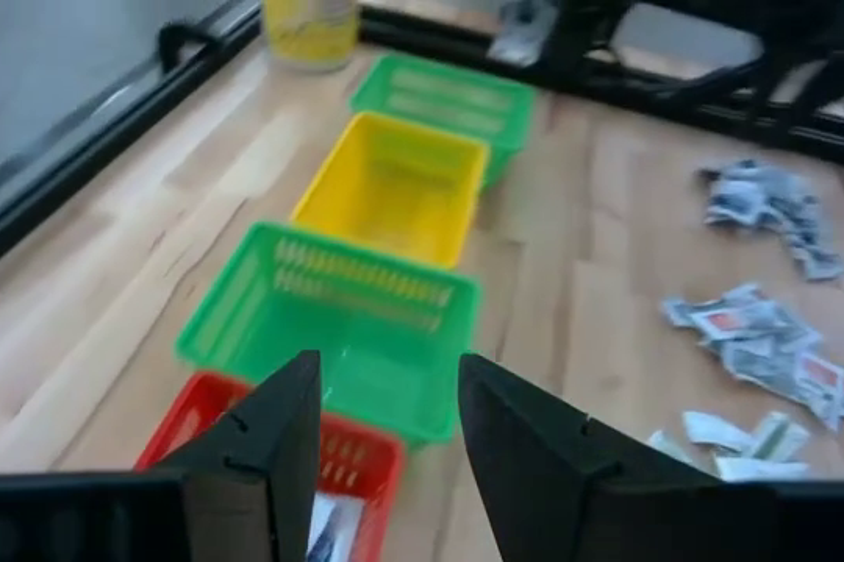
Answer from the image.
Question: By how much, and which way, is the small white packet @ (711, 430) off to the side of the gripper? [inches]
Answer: 8.6 to the right

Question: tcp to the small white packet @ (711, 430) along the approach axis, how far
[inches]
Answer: 6.8

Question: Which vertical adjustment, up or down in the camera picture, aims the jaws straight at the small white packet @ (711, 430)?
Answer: down

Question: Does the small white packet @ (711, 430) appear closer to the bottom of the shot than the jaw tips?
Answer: yes

